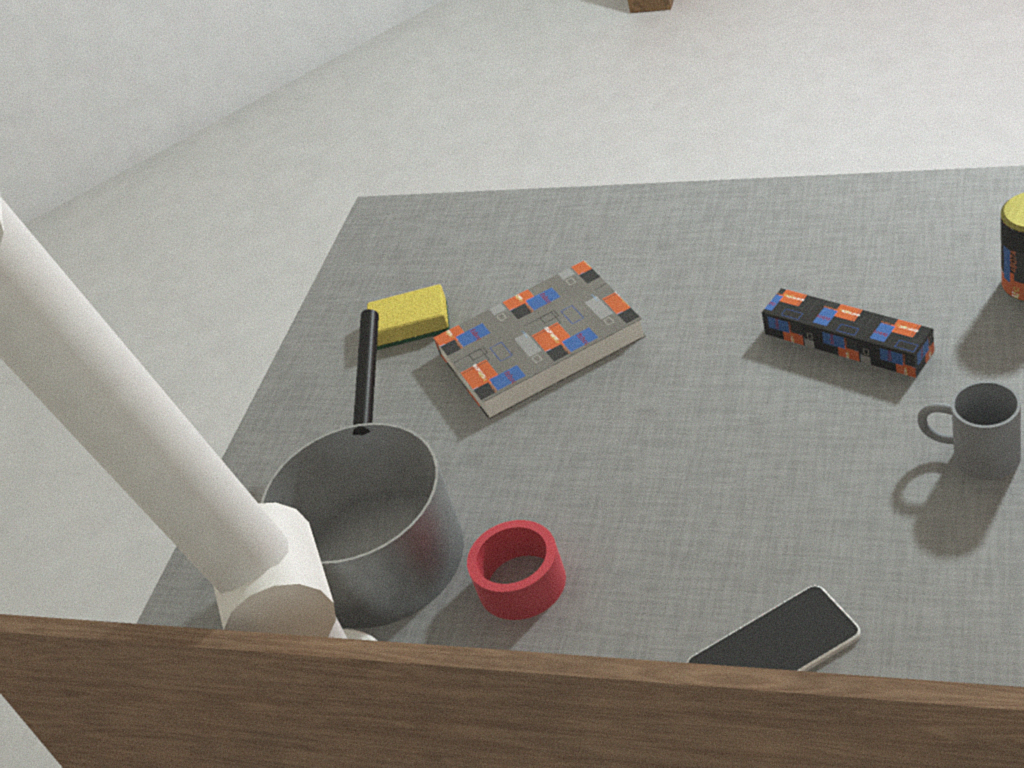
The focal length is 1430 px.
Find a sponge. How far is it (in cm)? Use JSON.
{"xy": [411, 316], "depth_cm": 185.6}
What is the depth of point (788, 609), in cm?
141.0
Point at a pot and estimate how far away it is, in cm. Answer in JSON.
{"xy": [372, 506], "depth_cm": 166.0}
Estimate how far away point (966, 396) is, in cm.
147.7
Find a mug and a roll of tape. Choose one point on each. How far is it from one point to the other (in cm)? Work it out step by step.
Mug: at (981, 442), depth: about 144.0 cm
Roll of tape: at (524, 591), depth: about 146.3 cm
Difference across the image: about 48.5 cm
Depth difference = 146.3 - 144.0 = 2.3 cm
Total distance = sqrt(difference across the image^2 + depth difference^2) = sqrt(48.5^2 + 2.3^2) = 48.6 cm
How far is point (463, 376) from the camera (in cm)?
174.7
